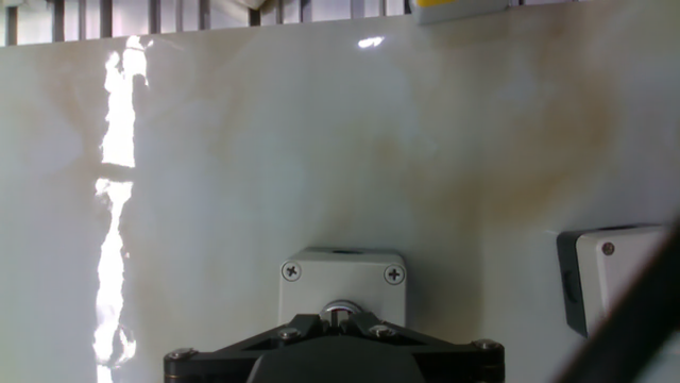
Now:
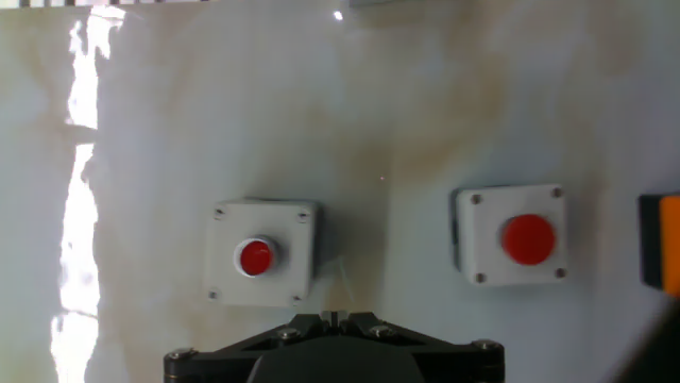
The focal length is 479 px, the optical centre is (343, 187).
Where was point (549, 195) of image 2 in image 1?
out of view
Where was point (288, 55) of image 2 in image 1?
[350, 81]
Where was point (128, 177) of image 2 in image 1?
[169, 226]
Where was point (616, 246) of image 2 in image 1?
out of view
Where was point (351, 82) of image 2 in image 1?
[423, 107]
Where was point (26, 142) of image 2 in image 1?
[53, 190]
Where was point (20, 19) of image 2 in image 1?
[51, 55]
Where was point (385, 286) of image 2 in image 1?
hidden
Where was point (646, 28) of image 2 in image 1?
out of view
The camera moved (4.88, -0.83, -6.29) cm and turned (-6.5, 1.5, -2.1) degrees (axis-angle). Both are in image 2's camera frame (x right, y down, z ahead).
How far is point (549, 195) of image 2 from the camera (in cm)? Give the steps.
Match in image 1: out of view, so can't triangulate
Depth: about 35.9 cm
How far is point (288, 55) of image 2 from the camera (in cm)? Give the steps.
Match in image 1: (350, 81)
Lens distortion: small
Corrected for the turn = (350, 81) rotated by (6.5, -1.5, 2.1) degrees = (342, 22)
Disparity in x = 342 - 288 = 54 px
Pixels from centre = 342 - 343 = -1 px
Depth = (focal length * move right - pixels from centre * move ahead) / disparity = (479 * 4.88 - (-1) * (-6.29)) / 54 = (2337.52 - 6.29) / 54 = 2331.23 / 54 = 43.2 cm
